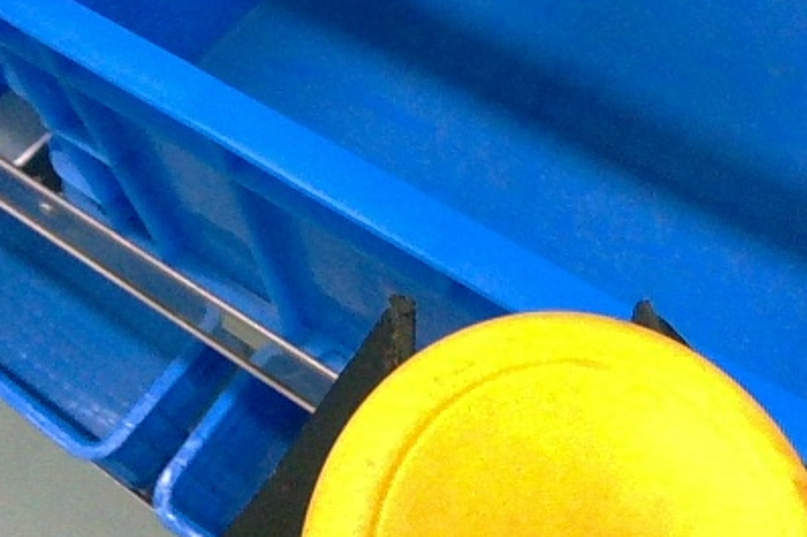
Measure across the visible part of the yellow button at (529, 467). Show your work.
Physical size ≈ 3.8 cm
Endpoints: (325, 467), (803, 467)
Size in the image = 803 − 325 = 478 px
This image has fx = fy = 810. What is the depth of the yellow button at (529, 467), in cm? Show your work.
Depth = focal length × physical size / size in the image = 810 × 3.8 / 478 = 6.4 cm
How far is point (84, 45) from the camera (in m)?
0.209
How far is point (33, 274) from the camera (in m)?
0.913
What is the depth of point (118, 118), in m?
0.248
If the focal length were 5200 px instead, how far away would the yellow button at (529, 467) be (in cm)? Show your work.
Depth = focal length × physical size / size in the image = 5200 × 3.8 / 478 = 41.3 cm
